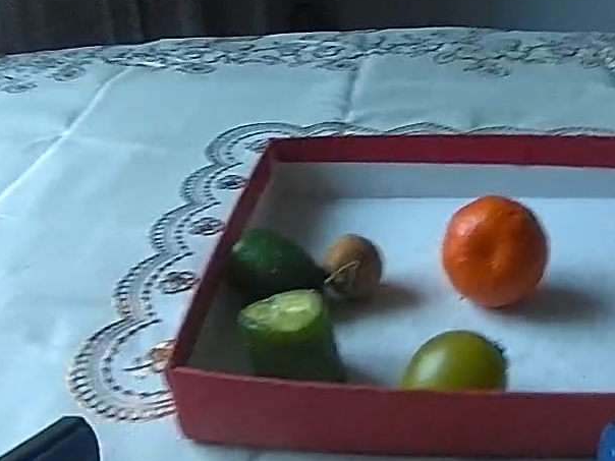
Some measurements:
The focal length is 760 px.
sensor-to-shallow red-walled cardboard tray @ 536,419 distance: 22.3cm
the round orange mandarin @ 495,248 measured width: 4.3cm
